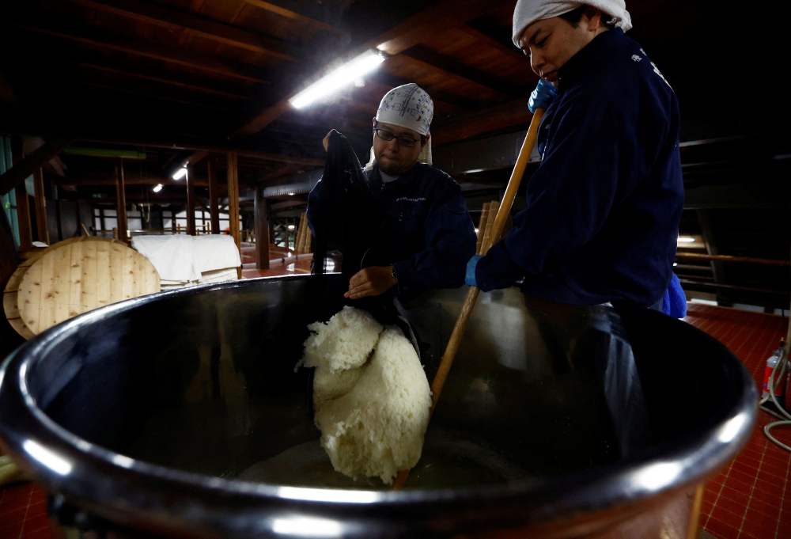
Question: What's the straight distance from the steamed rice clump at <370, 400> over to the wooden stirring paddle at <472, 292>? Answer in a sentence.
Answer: The direct distance between the steamed rice clump at <370, 400> and the wooden stirring paddle at <472, 292> works out to 14.9 inches.

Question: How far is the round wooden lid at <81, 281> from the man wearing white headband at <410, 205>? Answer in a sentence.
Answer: As the crow flies, the round wooden lid at <81, 281> to the man wearing white headband at <410, 205> is 75.3 inches.

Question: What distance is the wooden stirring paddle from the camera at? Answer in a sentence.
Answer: The depth of the wooden stirring paddle is 45.3 inches.

